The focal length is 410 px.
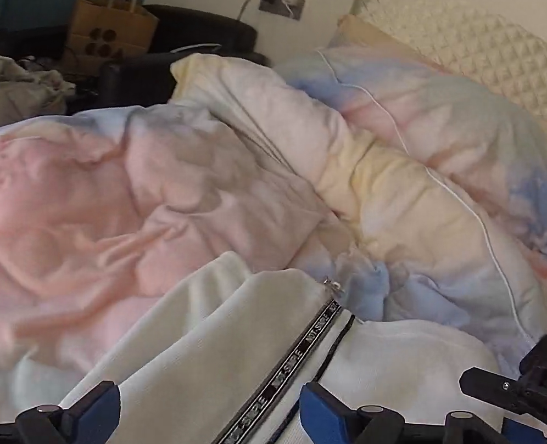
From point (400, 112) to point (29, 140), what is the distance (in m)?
0.582

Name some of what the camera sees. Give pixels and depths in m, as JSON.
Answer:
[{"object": "socket", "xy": [282, 4], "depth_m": 1.324}, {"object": "rumpled pastel duvet", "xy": [54, 217], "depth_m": 0.299}, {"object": "bed", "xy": [509, 90], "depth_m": 1.095}, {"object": "paper bag", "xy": [111, 33], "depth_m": 1.249}]

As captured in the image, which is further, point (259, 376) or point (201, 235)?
point (201, 235)

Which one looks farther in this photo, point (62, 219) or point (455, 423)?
point (62, 219)

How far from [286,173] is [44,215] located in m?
0.342

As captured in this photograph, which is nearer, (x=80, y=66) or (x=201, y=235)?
(x=201, y=235)

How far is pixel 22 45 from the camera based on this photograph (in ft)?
3.729

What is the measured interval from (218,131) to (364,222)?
22.5 centimetres

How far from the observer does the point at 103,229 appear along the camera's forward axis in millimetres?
316

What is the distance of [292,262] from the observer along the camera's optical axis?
39.5 centimetres

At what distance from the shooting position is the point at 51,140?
0.370 meters

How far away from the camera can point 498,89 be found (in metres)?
1.113

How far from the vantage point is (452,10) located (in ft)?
3.619

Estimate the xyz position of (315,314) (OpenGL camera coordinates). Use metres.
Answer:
(0.033, -0.070, -0.309)

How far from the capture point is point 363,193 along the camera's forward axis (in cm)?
53.3

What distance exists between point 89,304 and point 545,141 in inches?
35.49

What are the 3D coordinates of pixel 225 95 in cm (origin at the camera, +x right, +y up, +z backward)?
(-7.3, 21.1, -65.0)

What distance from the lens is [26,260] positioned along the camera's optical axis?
261mm
